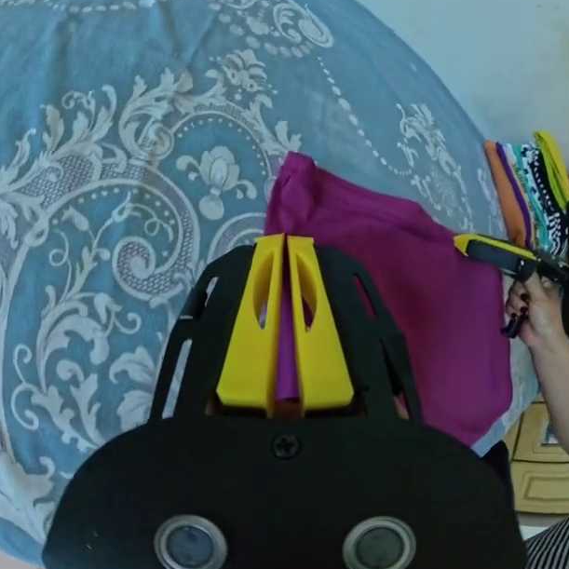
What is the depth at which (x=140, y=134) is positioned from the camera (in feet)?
0.652

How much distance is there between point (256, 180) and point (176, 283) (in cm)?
13.7

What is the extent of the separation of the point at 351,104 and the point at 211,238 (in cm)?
35.5

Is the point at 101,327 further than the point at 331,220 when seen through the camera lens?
No

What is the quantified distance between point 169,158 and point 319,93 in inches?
10.80

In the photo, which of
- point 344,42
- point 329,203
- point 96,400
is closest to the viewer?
point 96,400

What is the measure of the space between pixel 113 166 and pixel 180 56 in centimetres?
17.5

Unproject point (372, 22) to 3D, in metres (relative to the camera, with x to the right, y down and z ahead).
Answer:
(0.276, -0.780, 0.508)

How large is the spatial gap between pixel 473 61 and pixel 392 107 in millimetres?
702

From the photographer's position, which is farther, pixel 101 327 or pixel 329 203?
pixel 329 203

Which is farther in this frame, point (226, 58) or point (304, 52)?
point (304, 52)

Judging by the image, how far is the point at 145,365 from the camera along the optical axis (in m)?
0.186

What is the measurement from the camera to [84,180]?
0.559 feet

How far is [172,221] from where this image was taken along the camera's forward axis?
0.212 m

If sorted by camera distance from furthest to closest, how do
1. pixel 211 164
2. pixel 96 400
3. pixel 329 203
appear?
pixel 329 203, pixel 211 164, pixel 96 400

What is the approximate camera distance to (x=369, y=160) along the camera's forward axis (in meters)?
0.374

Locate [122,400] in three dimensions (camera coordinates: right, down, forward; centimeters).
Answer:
(-12.4, 9.4, 17.1)

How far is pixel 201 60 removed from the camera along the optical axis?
0.775 ft

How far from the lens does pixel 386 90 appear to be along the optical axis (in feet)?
1.486

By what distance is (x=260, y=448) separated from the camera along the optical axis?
0.172 feet

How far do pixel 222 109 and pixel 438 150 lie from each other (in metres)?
0.575

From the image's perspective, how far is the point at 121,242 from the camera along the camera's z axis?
0.186m

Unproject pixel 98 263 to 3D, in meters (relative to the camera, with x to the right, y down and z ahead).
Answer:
(-0.146, -0.013, 0.175)
